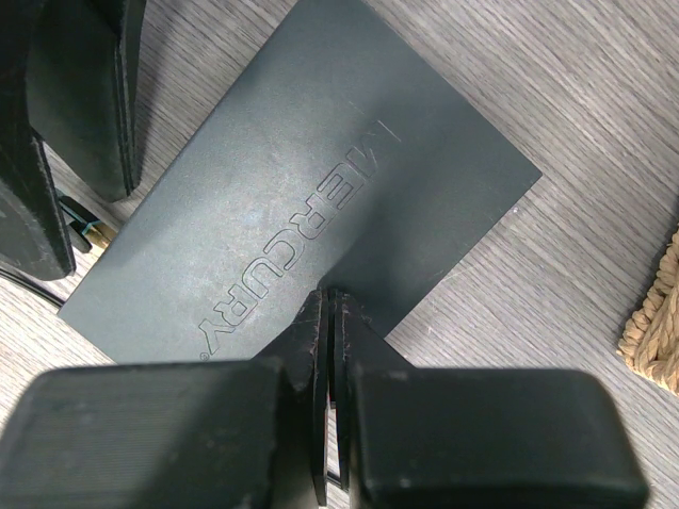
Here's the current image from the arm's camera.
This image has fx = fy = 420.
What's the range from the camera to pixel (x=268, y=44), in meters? Around 0.138m.
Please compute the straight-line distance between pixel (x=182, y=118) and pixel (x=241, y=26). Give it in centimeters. I get 4.3cm.
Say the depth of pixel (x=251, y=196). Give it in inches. It's 5.8in away.
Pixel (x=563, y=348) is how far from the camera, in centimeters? Around 17.8cm.
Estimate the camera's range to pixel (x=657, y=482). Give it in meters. Approximately 0.186m.
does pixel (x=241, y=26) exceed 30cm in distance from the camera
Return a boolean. false
